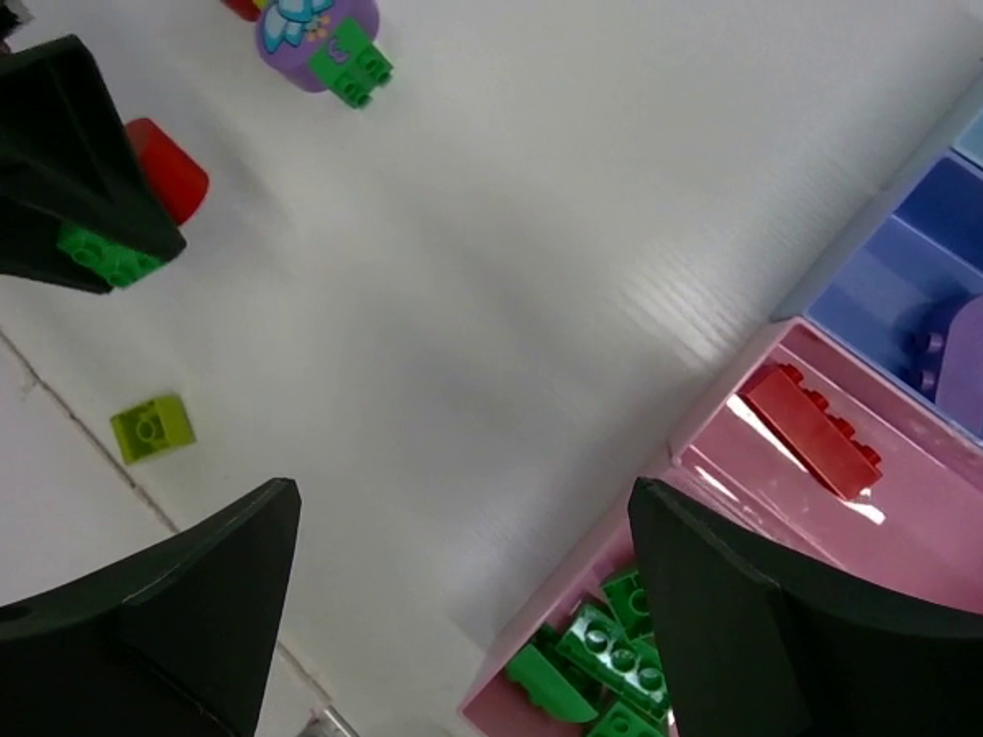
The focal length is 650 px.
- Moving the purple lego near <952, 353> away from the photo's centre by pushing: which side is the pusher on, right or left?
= left
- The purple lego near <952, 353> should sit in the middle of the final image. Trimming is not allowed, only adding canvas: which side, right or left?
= right
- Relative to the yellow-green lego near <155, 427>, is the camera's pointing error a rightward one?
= yes
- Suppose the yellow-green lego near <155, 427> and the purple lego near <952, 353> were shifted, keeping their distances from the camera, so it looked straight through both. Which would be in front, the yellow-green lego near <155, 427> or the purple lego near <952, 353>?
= the purple lego
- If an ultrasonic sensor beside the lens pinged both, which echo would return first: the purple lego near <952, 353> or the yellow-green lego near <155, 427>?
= the purple lego
